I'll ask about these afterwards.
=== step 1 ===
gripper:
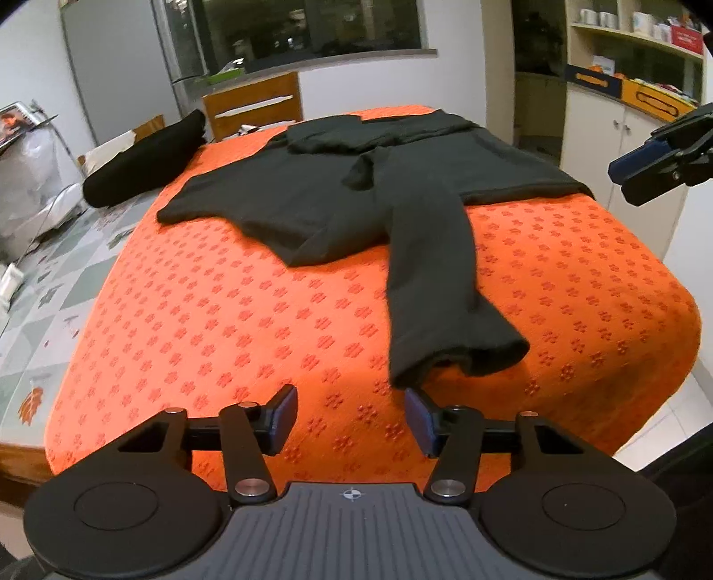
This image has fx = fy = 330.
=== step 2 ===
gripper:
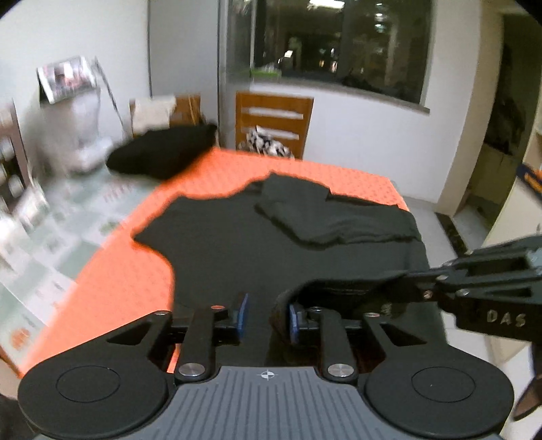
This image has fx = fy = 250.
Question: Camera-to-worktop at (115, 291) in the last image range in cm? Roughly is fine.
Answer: 35 cm

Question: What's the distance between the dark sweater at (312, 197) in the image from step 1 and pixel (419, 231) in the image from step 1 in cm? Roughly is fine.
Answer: 16 cm

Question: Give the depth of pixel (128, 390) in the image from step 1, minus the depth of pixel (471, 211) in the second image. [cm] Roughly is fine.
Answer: -197 cm

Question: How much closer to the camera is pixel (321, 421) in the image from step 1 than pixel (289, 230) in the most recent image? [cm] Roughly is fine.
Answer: 29 cm

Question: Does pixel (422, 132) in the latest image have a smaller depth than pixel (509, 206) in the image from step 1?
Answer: Nope

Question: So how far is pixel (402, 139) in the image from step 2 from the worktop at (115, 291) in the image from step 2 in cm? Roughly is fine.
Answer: 212 cm

